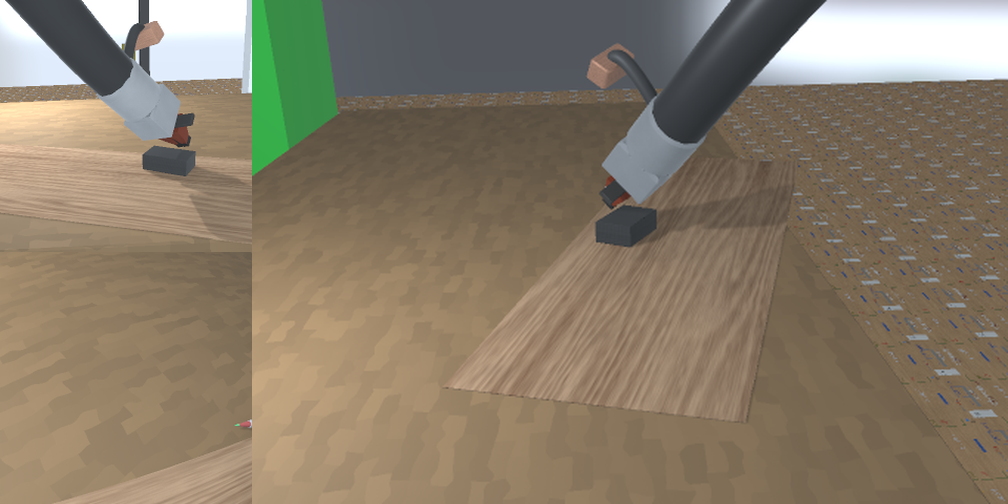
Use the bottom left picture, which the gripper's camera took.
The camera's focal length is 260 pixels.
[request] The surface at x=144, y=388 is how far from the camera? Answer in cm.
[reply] Somewhere near 23.0 cm.
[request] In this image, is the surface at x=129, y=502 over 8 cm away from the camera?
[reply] Yes.
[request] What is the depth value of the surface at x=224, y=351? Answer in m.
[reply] 0.293 m from the camera.
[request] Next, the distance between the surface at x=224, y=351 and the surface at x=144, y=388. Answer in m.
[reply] Close to 0.125 m.
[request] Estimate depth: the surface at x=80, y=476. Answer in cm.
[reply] 16.8 cm from the camera.
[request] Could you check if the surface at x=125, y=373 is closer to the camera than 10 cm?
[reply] No.
